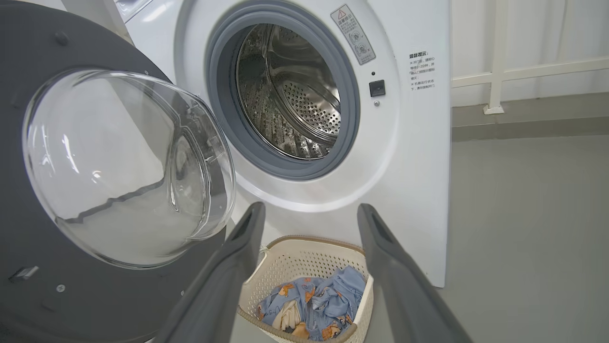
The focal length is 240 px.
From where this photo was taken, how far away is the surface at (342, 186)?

approx. 18.6 inches

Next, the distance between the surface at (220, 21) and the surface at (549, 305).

approx. 31.2 inches

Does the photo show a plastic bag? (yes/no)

no

